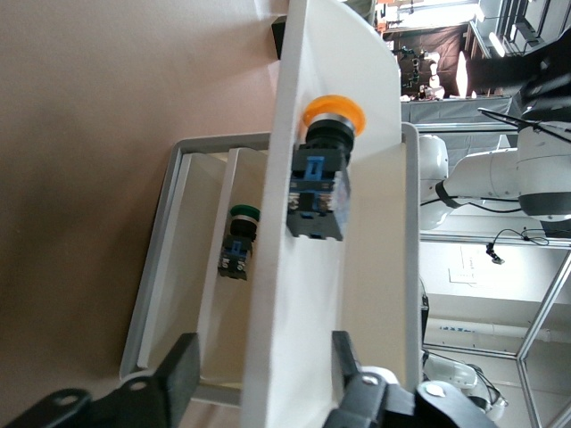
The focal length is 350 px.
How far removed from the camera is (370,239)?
33.9 centimetres

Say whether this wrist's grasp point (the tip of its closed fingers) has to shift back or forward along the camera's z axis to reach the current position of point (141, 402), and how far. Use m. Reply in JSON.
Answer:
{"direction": "back", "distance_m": 0.061}

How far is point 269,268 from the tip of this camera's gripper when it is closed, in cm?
4.1

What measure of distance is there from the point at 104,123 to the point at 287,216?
0.812ft

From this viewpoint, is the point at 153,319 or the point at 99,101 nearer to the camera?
the point at 99,101

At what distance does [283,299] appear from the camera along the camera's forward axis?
192mm

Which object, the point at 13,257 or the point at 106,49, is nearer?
the point at 13,257

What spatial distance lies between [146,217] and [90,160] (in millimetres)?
94

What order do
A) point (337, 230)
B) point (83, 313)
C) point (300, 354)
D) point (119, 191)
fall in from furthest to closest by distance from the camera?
point (119, 191) → point (83, 313) → point (300, 354) → point (337, 230)

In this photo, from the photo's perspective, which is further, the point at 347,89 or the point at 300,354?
the point at 347,89

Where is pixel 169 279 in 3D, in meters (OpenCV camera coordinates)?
(-0.136, 0.070, 0.393)

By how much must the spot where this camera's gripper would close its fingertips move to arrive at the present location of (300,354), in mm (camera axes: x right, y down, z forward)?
(18, 26, 57)

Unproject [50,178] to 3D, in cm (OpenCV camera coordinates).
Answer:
(-19.4, -3.2, 28.0)

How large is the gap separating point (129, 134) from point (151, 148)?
0.035m

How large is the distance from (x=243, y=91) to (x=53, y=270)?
447 mm

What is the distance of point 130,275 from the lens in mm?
370

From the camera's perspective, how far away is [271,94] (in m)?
0.759

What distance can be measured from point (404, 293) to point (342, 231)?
0.149 meters

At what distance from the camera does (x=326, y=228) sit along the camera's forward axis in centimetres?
18.5

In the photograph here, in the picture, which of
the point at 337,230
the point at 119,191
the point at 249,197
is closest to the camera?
the point at 337,230

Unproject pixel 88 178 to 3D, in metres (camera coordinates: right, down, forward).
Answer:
(-0.183, -0.036, 0.316)

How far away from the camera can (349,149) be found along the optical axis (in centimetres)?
20.2

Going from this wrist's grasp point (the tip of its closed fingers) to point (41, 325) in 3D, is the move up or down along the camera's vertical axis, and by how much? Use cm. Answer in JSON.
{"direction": "down", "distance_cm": 2.4}

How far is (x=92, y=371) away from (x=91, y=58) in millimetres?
292

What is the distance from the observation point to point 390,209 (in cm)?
34.0

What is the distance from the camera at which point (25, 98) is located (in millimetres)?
260

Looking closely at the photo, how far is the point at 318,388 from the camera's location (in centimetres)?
25.5
